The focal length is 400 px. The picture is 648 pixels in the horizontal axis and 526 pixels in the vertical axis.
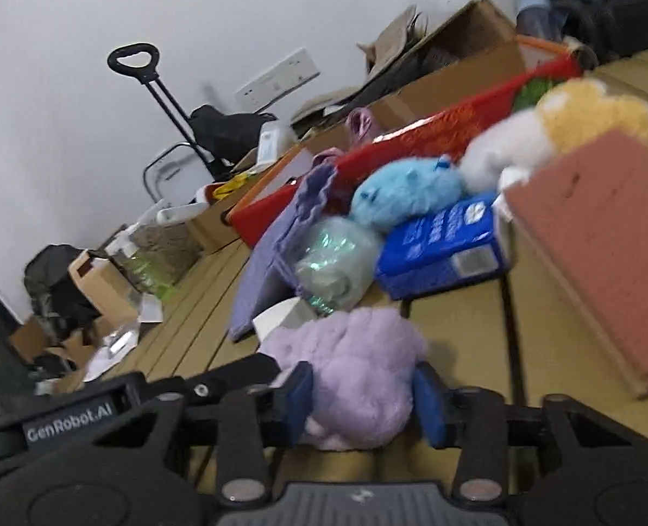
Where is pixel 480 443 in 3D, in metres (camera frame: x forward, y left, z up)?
(0.069, -0.030, -0.035)

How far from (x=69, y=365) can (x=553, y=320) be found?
144.5cm

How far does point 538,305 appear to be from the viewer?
164mm

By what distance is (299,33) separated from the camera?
3.186ft

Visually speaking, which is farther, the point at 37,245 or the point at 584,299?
the point at 37,245

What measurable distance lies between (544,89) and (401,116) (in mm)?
269

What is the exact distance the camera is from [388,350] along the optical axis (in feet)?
0.437

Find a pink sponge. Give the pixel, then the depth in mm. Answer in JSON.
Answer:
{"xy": [640, 249], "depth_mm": 101}

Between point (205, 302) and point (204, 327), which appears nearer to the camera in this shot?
point (204, 327)

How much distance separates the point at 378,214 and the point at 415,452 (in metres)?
0.150

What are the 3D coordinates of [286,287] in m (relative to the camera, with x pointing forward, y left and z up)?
(0.279, 0.026, -0.017)

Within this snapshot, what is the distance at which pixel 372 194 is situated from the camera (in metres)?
0.245

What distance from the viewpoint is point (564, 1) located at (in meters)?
0.420

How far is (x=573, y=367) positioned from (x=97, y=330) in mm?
985

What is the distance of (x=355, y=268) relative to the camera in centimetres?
24.0

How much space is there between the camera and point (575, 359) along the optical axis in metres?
0.129

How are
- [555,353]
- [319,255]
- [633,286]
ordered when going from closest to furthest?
[633,286] → [555,353] → [319,255]

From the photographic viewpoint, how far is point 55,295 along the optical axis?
132.6 centimetres
